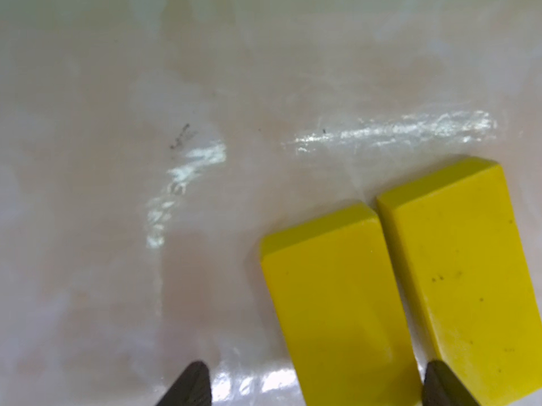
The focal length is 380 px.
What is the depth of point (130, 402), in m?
0.10
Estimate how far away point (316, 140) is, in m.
0.10
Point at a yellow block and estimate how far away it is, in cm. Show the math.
Position in the image: (453, 237)
Endpoints: (411, 304), (527, 270)
Size in the image = √((527 − 411)² + (304 − 270)²) = 121 px
Actual size ≈ 3.1 cm
Depth = focal length × actual size ÷ size in the image = 380 × 3.1 ÷ 121 = 9.7 cm
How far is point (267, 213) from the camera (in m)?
0.10
